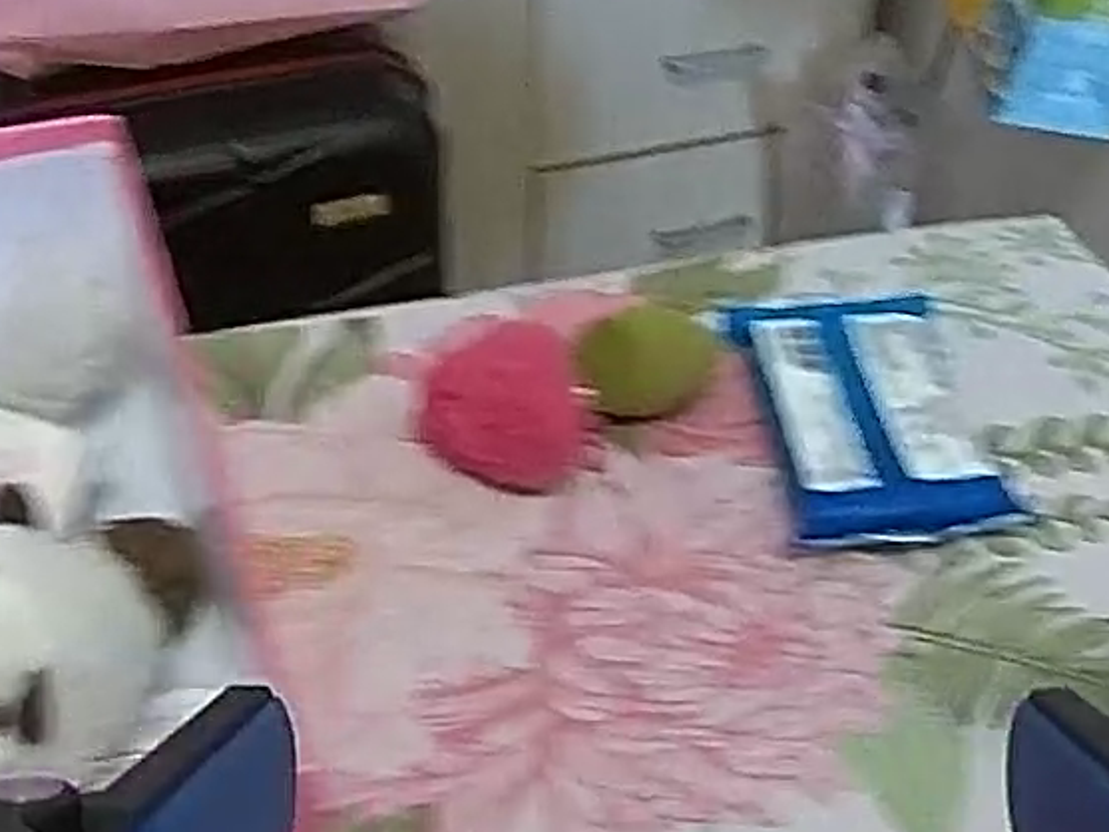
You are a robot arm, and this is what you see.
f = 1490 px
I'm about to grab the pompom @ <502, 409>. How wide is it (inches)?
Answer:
2.2 inches
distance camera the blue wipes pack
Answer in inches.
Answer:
19.5 inches
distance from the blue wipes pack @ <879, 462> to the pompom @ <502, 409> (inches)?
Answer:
5.0 inches
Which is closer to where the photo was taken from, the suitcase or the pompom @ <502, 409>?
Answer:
the pompom
